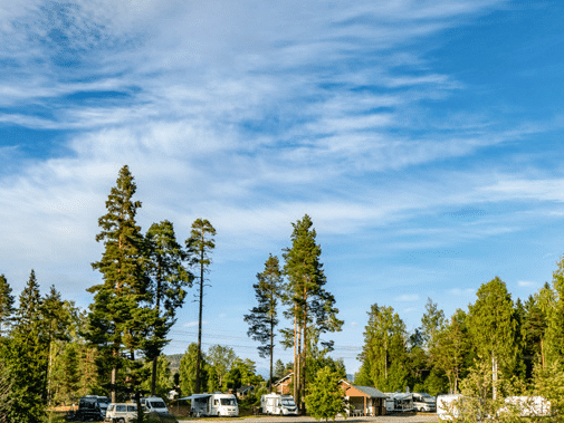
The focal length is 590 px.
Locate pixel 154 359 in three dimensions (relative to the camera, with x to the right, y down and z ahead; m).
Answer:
(-9.93, 11.61, 45.94)

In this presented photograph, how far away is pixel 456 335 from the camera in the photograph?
66.5 meters

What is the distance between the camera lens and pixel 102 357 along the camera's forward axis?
4175cm

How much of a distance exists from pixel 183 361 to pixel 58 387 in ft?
68.1

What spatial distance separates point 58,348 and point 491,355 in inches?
1788

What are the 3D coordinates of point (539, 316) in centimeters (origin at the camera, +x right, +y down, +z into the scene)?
(2607, 1062, 5860)

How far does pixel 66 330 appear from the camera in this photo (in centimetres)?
6830

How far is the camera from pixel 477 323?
186 feet

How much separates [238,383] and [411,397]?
2101 centimetres

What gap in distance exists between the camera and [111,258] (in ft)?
146

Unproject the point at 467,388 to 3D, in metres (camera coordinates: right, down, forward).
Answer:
(6.65, 6.38, 20.78)

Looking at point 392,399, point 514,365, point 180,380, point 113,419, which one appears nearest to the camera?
point 113,419

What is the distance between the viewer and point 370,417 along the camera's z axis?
5514cm

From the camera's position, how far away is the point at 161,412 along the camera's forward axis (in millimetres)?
42232

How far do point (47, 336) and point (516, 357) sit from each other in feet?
144

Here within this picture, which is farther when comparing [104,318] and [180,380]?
[180,380]

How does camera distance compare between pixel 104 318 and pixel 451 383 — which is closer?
pixel 104 318

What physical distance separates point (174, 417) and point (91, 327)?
8882mm

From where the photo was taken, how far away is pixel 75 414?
50.0 meters

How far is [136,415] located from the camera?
4106 centimetres

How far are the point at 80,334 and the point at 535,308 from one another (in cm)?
4433

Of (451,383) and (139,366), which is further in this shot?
(451,383)

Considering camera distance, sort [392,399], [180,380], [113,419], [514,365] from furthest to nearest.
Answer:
[180,380] > [392,399] > [514,365] > [113,419]
